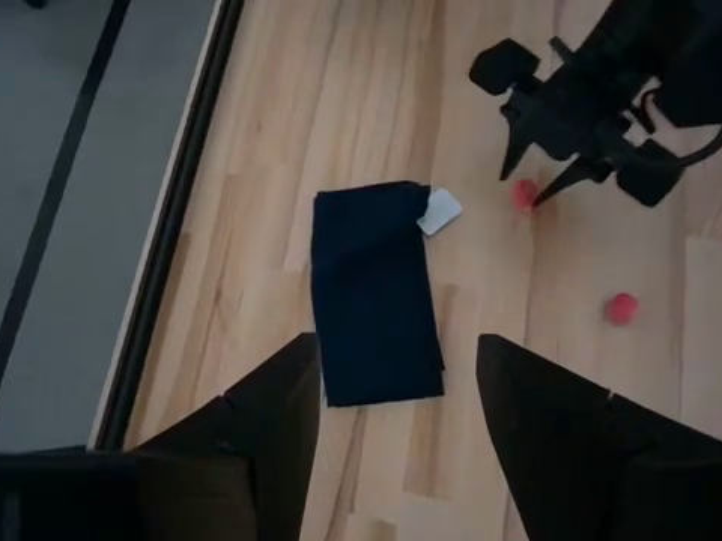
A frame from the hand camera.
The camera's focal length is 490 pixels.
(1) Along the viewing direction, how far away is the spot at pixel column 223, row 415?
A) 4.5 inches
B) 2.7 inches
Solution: B
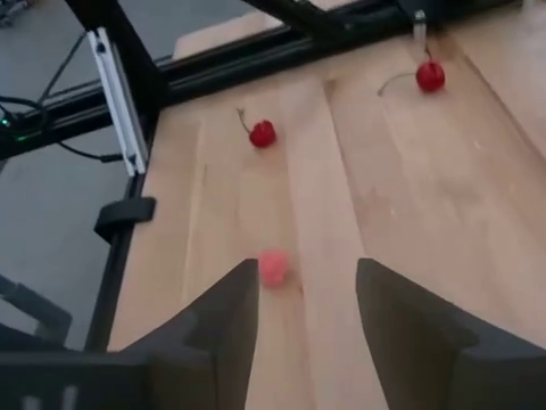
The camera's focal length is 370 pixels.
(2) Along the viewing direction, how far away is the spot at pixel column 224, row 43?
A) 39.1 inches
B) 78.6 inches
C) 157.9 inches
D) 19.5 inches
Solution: D
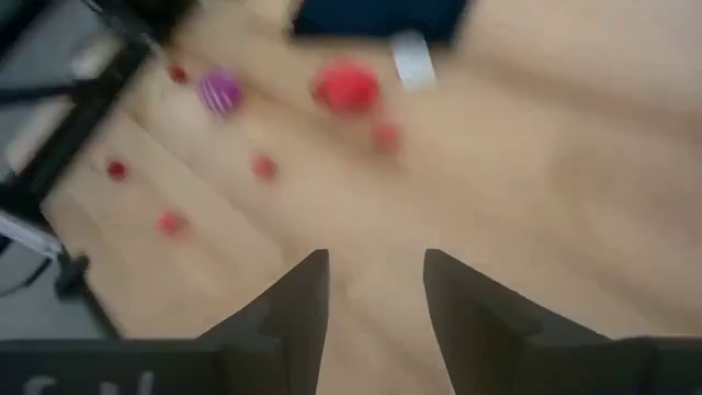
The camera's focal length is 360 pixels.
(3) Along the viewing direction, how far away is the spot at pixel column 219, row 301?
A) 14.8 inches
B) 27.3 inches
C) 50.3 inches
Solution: A
